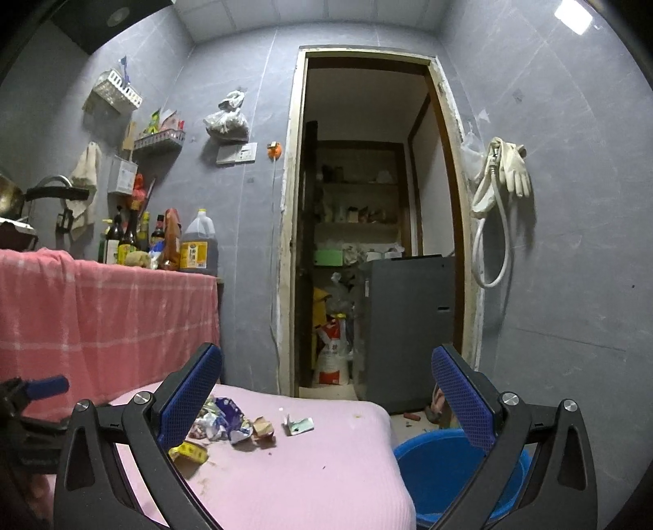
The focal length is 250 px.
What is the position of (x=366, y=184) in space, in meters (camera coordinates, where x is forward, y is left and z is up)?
(2.166, -0.385, 0.792)

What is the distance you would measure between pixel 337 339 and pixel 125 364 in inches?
58.38

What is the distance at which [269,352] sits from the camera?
84.4 cm

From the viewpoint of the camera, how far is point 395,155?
212.5 centimetres

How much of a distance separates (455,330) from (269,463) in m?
0.93

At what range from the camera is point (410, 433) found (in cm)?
97.6

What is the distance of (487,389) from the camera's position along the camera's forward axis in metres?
0.07

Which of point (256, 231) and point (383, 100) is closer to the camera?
point (256, 231)

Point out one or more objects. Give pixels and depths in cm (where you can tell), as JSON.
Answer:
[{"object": "oil jug", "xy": [198, 244], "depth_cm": 78.7}, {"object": "blue bucket", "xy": [453, 473]}, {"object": "doorway", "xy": [367, 244], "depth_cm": 215.2}, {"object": "grey appliance", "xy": [408, 326], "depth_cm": 118.6}]

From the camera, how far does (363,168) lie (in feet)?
7.21

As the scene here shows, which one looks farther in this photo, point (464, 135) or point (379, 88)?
point (379, 88)

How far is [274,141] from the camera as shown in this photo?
890 mm

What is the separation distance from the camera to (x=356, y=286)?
5.175 feet

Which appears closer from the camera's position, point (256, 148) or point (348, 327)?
point (256, 148)

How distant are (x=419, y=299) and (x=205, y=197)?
3.590ft

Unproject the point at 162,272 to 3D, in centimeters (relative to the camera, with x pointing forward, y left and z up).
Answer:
(49.9, 37.6, -0.2)

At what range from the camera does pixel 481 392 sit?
2.61 inches

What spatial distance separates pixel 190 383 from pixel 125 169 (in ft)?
3.66
